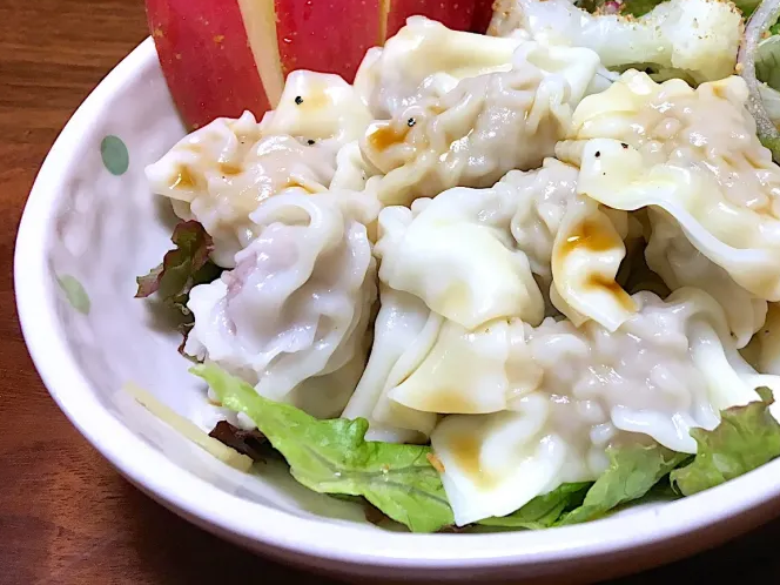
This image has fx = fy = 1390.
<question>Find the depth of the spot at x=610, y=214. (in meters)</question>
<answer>0.278</answer>
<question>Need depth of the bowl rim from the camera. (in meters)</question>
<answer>0.241</answer>
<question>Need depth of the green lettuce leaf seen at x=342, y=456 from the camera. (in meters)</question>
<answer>0.268</answer>
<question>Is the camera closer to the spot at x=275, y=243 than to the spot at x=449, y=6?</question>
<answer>Yes</answer>
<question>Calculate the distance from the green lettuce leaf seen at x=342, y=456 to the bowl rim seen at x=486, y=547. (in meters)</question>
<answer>0.041</answer>
